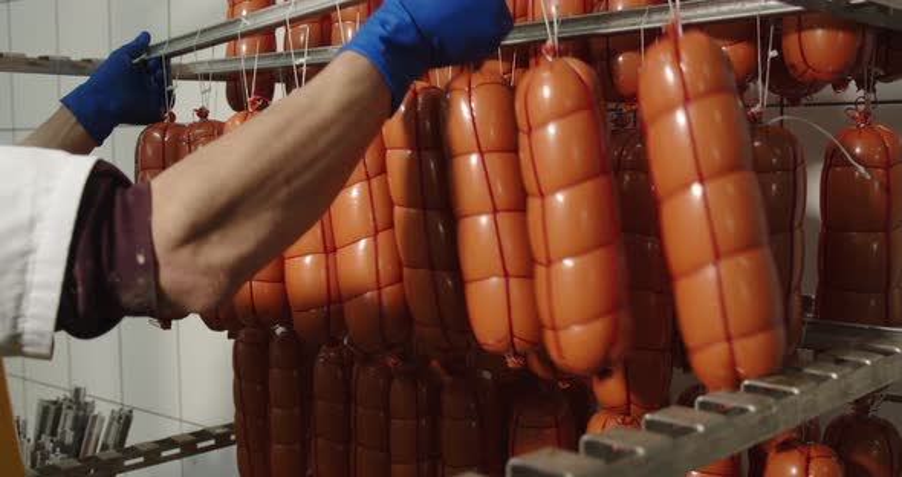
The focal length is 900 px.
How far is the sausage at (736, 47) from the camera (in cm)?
98.0
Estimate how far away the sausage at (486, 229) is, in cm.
92.3
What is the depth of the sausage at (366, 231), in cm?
106.5
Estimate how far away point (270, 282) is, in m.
1.20
